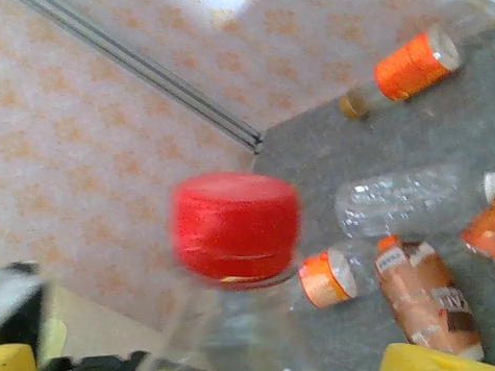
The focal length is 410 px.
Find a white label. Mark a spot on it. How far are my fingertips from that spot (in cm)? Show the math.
Where the fingertips would meet: at (208, 362), depth ≈ 9.3 cm
White label: at (391, 258), depth ≈ 36.6 cm
Forward = object depth - fingertip depth = 36.6 - 9.3 = 27.3 cm
Right of the fingertips ≈ 16.6 cm
Down from the fingertips ≈ 1.0 cm
Distance = √(forward² + right² + down²) = √(27.3² + 16.6² + 1.0²) = 32.0 cm
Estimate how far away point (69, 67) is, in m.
0.748
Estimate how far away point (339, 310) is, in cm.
47.1
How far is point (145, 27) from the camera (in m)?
0.723
